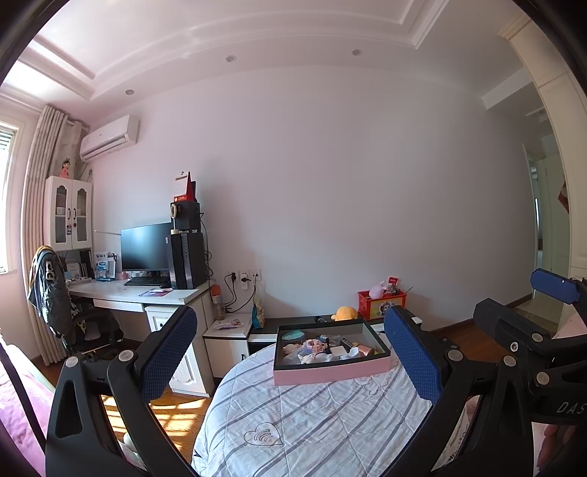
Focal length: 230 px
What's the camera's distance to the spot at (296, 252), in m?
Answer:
1.684 m
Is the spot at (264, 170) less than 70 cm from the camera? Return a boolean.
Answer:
false
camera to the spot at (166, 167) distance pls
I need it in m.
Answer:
1.691 m
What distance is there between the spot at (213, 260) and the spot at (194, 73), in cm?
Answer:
174.2 cm
